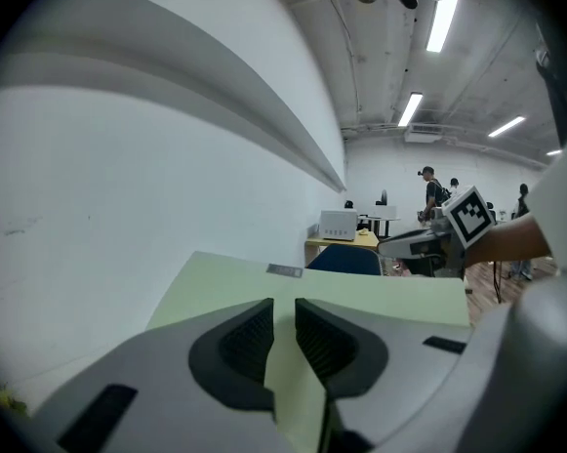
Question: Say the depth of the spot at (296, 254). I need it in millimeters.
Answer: 1101 millimeters

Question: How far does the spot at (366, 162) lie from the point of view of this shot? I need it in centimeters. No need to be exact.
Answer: 377 centimeters

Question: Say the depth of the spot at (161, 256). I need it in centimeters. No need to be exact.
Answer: 30 centimeters

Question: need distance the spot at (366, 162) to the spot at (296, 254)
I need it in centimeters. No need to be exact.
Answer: 409 centimeters

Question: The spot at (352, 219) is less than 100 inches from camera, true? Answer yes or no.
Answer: Yes

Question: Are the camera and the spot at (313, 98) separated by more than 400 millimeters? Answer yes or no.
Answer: Yes

